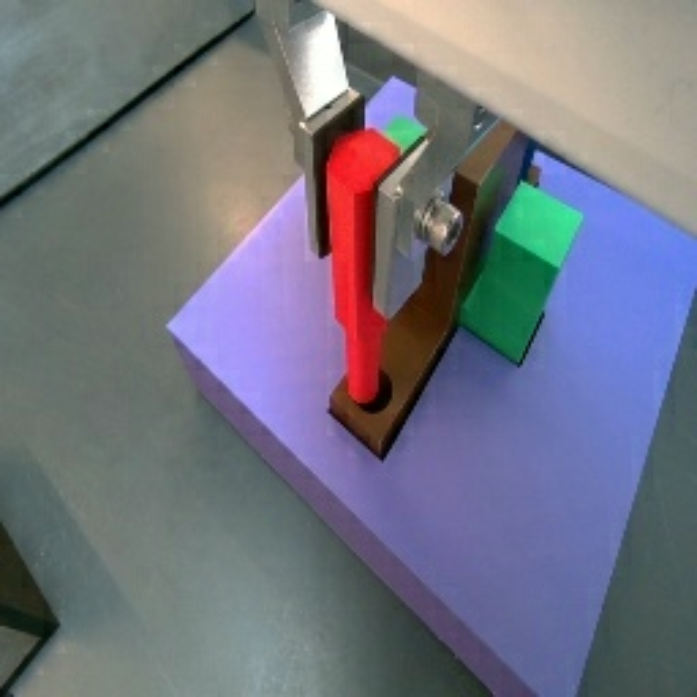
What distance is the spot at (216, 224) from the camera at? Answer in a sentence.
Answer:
The distance between the lens and the spot at (216, 224) is 34.5 centimeters.
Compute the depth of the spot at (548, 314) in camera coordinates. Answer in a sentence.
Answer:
Relative to the camera, the spot at (548, 314) sits at a depth of 23.3 centimeters.
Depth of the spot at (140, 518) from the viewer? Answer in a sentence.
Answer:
In this image, the depth of the spot at (140, 518) is roughly 24.6 centimeters.
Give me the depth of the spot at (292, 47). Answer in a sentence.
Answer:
From the lens, the spot at (292, 47) is about 12.2 centimeters away.
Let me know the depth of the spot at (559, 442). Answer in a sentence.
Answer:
The z-distance from the camera to the spot at (559, 442) is 20.1 centimeters.
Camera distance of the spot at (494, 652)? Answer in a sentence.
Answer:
The photo places the spot at (494, 652) at a depth of 16.6 centimeters.
